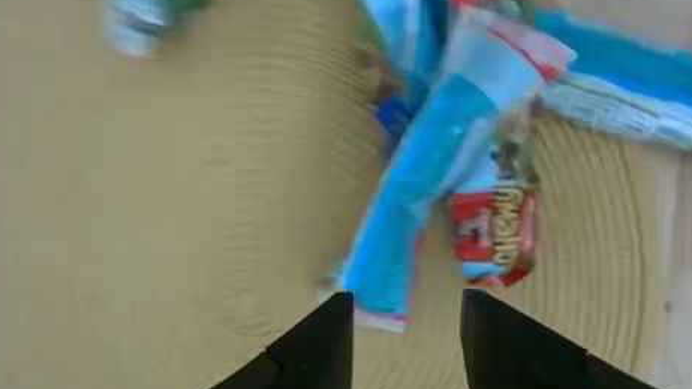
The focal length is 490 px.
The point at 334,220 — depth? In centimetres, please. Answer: The depth at the point at 334,220 is 21.7cm.
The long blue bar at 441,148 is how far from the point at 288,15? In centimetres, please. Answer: The distance of the point at 288,15 from the long blue bar at 441,148 is about 9.2cm.
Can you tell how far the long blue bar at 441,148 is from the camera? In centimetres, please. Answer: The depth at the long blue bar at 441,148 is 17.8cm.
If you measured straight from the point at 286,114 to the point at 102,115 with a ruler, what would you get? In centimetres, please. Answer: distance from the point at 286,114 to the point at 102,115 is roughly 8.0cm
